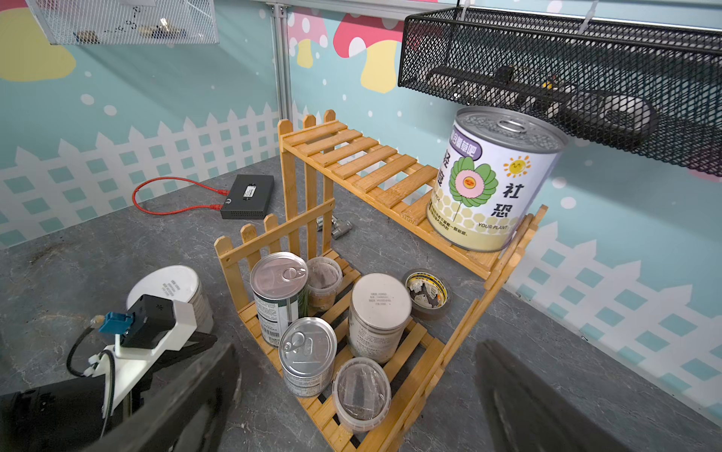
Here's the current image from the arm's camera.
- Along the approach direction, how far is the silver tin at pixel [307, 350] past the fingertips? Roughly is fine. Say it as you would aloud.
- Six inches
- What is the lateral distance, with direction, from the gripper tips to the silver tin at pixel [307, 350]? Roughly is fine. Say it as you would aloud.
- Three inches to the left
